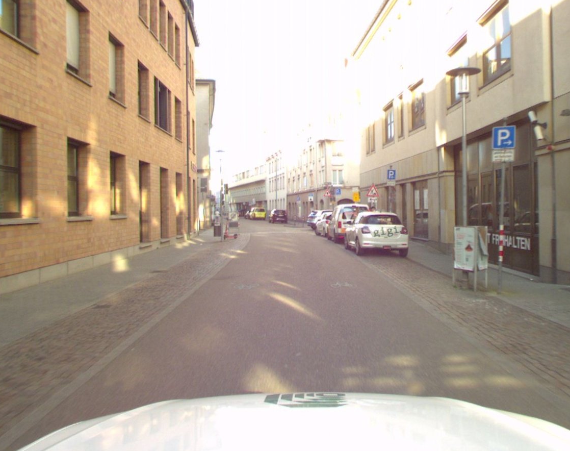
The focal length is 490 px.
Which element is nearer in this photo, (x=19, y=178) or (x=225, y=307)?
(x=225, y=307)

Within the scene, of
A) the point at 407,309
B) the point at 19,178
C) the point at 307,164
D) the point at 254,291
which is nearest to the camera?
the point at 407,309

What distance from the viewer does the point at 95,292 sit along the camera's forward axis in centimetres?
1025

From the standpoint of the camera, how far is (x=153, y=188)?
810 inches

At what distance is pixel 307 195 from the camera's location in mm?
49936

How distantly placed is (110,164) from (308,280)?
27.6 ft

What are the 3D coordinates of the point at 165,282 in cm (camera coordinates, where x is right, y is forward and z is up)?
(-272, 1140, -126)

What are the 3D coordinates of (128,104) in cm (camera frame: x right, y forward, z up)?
(-550, 1736, 419)

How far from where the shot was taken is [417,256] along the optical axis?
1684 centimetres

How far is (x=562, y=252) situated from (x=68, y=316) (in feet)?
32.1

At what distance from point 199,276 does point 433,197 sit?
11.4m

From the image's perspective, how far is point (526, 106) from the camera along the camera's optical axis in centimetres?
1170

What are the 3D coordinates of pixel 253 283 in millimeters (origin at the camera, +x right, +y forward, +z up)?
(-658, 10549, -1194)

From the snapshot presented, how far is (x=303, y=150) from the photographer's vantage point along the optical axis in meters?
56.1

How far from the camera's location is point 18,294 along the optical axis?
32.5 feet

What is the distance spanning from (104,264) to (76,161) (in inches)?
122

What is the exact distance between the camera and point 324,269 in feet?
41.5

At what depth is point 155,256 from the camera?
1785 cm

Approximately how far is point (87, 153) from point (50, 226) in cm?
310

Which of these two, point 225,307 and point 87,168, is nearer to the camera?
point 225,307

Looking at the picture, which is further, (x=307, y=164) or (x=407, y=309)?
(x=307, y=164)

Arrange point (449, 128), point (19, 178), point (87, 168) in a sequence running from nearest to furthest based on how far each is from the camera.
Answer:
point (19, 178)
point (87, 168)
point (449, 128)

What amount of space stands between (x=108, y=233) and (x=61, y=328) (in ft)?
28.8
